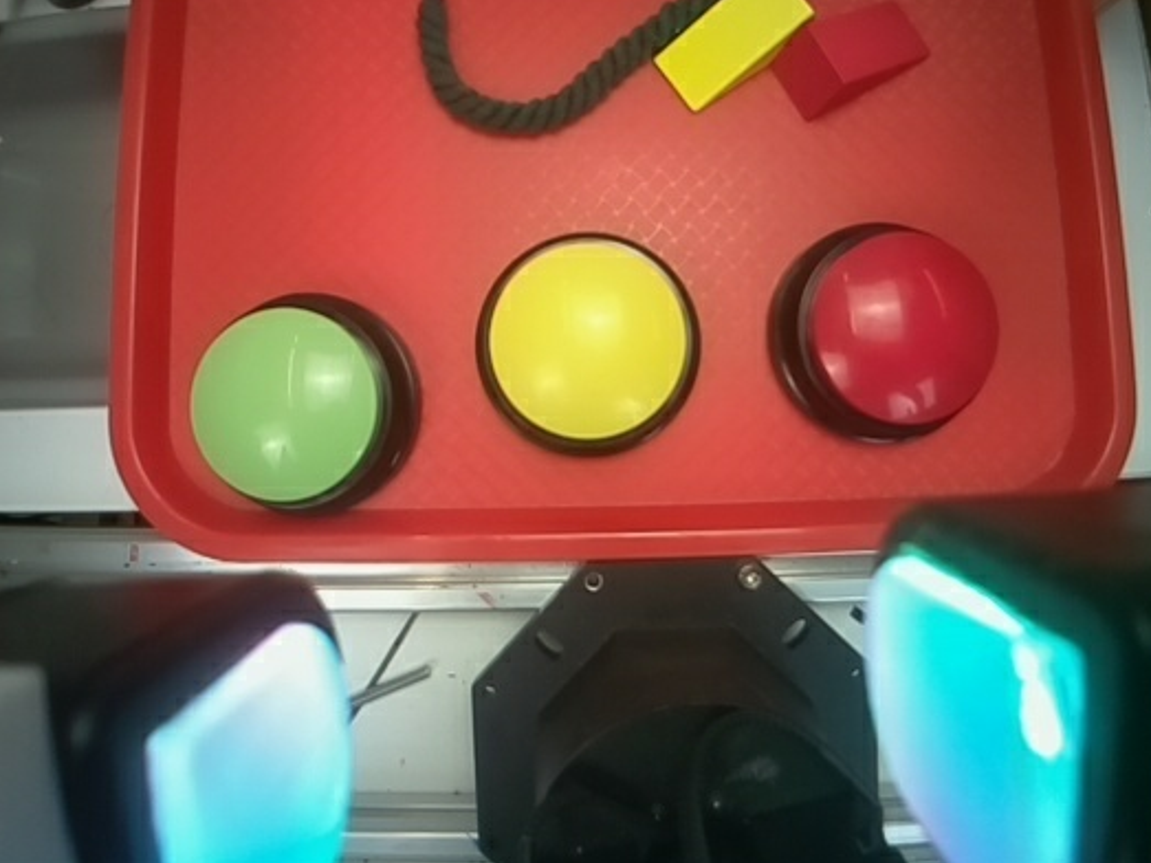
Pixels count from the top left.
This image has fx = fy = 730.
<question>For someone facing the lens head-on, which arm, left or right, would have to reach across their body to touch the tray @ (296, 164)?</question>
<answer>left</answer>
<question>To tow the green button @ (287, 388) toward the nearer side edge of the picture, do you pull it right?</question>
<answer>no</answer>
